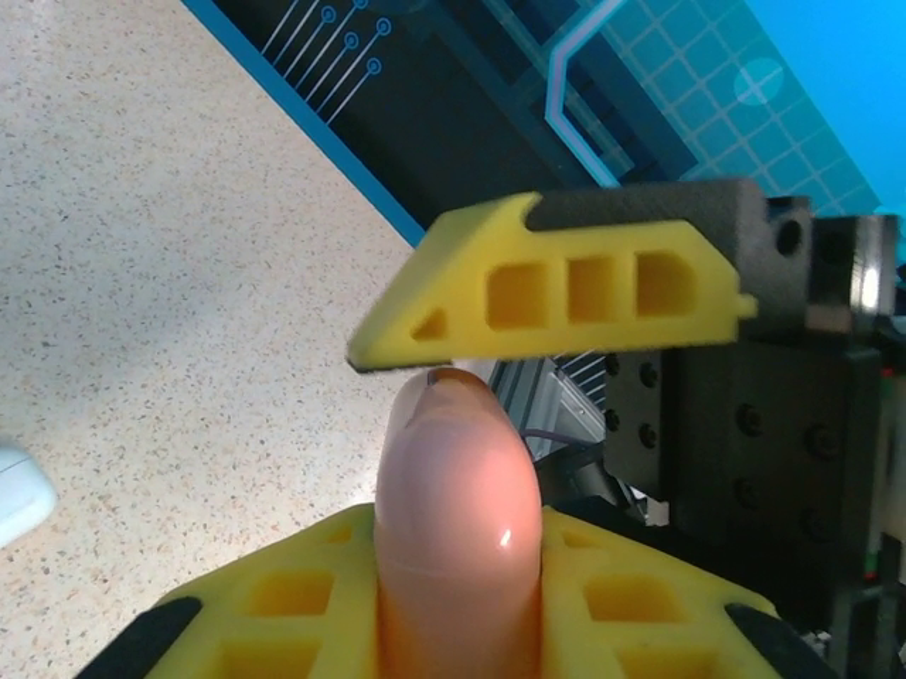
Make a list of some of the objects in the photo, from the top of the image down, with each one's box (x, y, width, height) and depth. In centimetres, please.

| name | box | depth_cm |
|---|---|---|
| blue black desk mat | [184, 0, 695, 245] | 64.0 |
| white computer mouse | [0, 447, 58, 102] | 26.4 |

